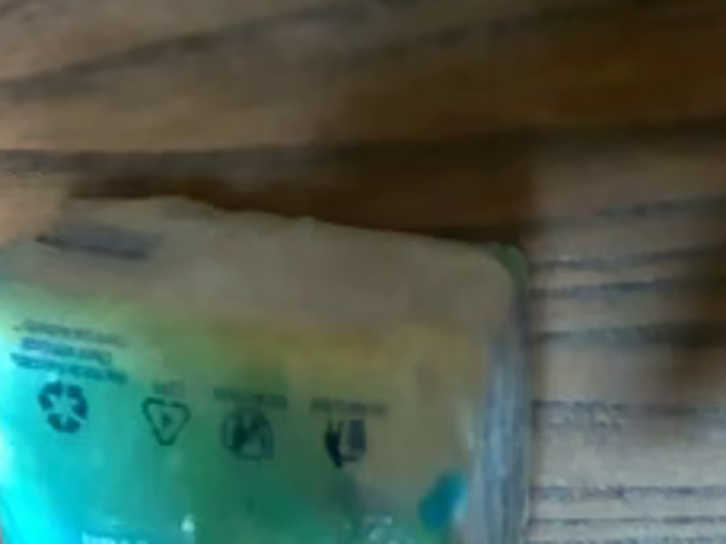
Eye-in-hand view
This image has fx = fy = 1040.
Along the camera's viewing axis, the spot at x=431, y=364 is 8 cm out.
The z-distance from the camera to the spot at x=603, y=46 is 9 cm.
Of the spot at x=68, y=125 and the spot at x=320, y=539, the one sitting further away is the spot at x=68, y=125.
